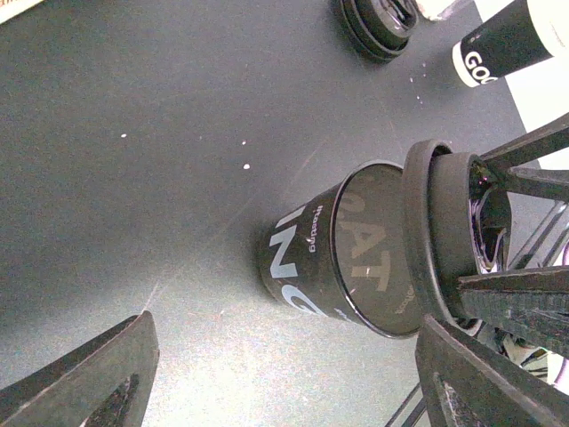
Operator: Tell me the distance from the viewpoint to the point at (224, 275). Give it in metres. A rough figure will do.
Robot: 0.22m
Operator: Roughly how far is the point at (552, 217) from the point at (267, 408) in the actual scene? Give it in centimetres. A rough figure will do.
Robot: 54cm
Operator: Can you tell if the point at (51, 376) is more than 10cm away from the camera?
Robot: No
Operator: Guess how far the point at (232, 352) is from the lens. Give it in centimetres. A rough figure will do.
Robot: 21cm
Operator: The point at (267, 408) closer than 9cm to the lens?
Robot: No
